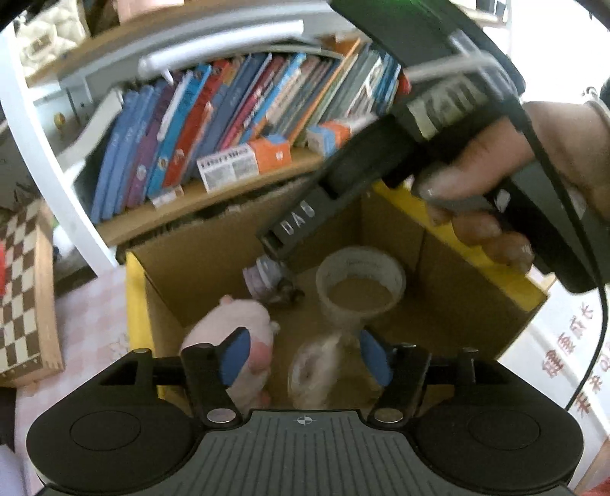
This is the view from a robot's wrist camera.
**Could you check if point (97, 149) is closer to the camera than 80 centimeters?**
yes

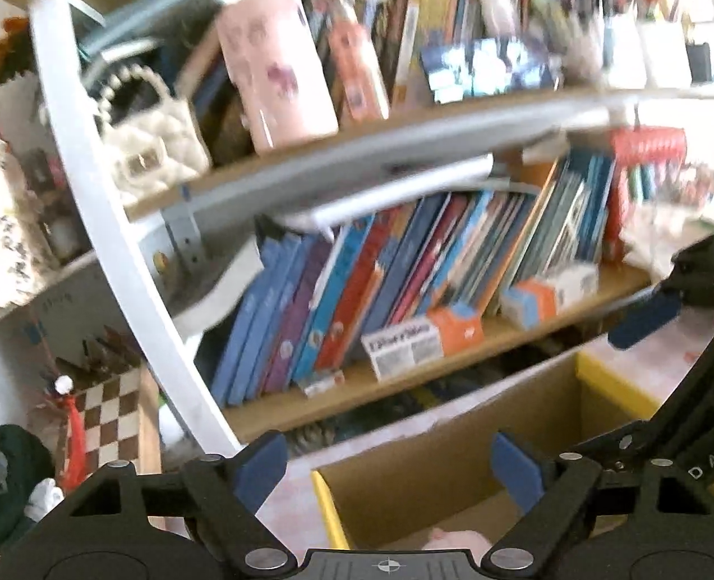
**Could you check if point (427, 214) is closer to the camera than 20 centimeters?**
no

